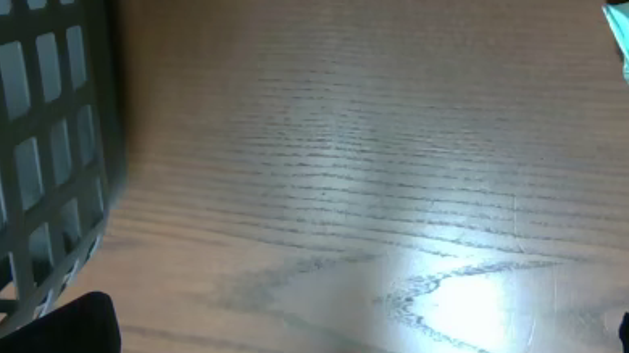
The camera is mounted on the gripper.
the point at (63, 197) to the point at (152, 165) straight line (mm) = 80
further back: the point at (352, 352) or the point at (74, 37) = point at (352, 352)
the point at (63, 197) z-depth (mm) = 232
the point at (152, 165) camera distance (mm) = 310
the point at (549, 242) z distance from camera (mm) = 283
